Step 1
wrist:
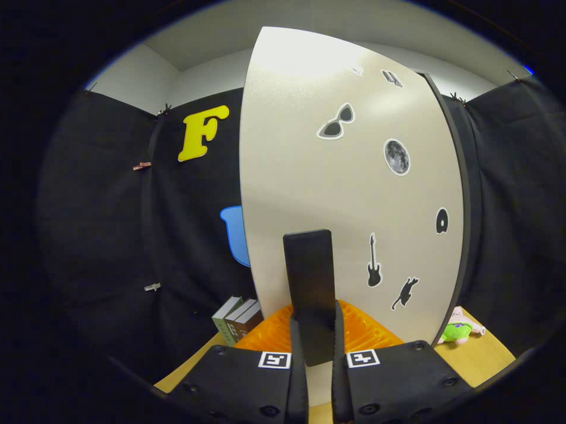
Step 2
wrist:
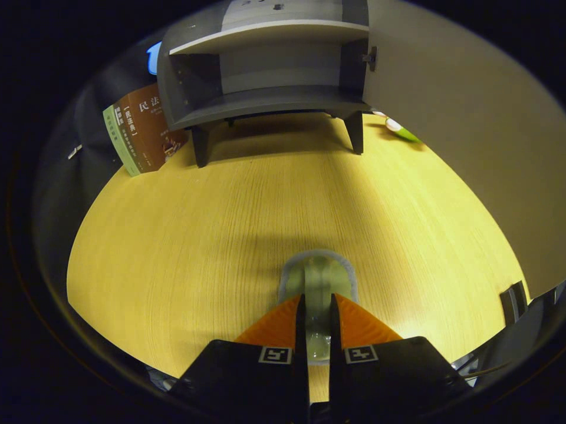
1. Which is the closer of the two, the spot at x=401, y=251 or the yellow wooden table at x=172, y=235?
Going with the spot at x=401, y=251.
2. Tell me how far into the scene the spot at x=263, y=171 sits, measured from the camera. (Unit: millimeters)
About 332mm.
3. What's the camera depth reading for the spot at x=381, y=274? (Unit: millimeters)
Roughly 177mm.
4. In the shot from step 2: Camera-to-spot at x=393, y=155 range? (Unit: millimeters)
Its depth is about 343mm.
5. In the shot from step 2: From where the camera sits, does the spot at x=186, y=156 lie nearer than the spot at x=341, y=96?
No
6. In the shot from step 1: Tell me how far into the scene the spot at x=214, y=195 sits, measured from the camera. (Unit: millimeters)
I'd say 778mm.
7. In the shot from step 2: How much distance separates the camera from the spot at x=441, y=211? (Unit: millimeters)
It's about 223mm away.
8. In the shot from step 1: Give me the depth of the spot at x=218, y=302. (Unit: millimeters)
I'd estimate 779mm.
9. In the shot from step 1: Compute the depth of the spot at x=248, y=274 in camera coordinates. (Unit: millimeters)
Estimated at 749mm.
